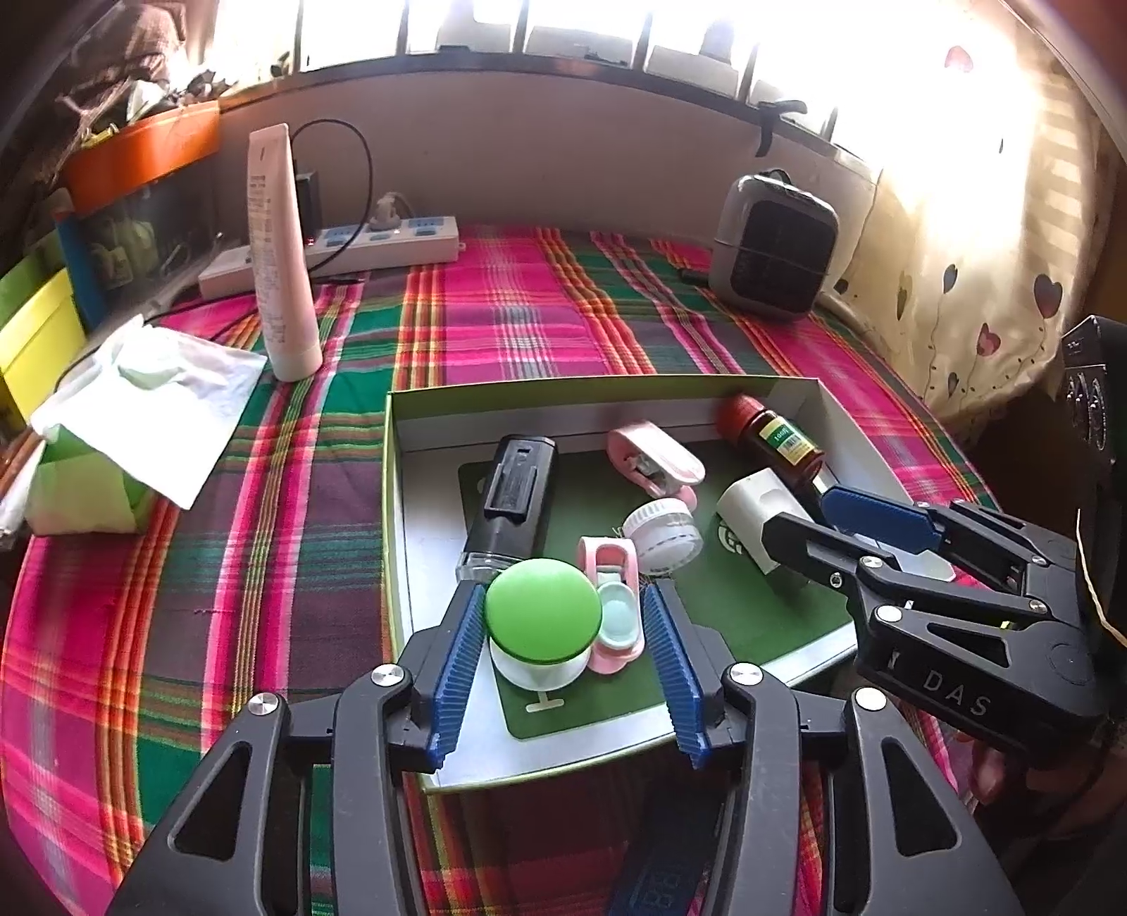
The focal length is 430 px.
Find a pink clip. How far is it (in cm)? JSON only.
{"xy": [647, 456], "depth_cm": 18.1}
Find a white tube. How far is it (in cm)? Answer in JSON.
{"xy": [283, 291], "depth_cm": 17.4}
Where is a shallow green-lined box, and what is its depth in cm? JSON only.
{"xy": [440, 434], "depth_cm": 18.7}
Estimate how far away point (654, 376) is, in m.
0.20
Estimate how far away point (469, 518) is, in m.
0.17
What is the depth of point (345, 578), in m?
0.15
